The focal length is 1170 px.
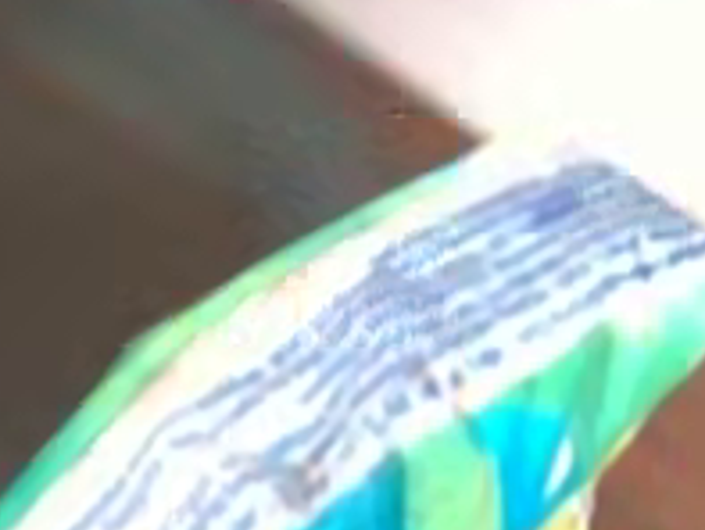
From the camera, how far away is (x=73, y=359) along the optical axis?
0.52 metres

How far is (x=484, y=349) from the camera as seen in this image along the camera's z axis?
0.09 meters

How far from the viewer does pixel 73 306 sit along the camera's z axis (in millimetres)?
534

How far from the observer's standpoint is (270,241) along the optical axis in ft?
1.96

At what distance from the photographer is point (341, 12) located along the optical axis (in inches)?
27.24

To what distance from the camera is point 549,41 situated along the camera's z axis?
0.64 m

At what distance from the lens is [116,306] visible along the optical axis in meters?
0.54
